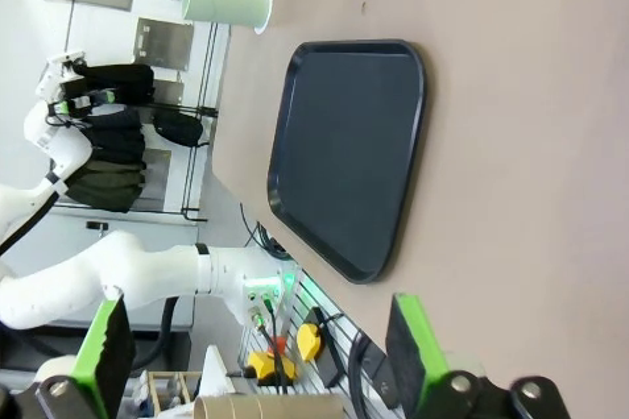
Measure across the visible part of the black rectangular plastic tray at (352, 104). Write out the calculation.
Physical size: about 26.4 cm
Edges: (324, 258), (364, 42)
Apparent size = sqrt((364 - 324)^2 + (258 - 42)^2) = 220 px
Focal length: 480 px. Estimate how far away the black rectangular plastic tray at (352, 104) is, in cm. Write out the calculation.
Distance = focal length * physical size / apparent size = 480 * 26.4 / 220 = 57.6 cm
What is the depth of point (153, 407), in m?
3.414
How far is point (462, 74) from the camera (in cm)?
39.1
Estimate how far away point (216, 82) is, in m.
4.382
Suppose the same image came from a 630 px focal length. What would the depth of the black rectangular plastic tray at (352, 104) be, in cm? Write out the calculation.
Distance = focal length * physical size / apparent size = 630 * 26.4 / 220 = 75.6 cm
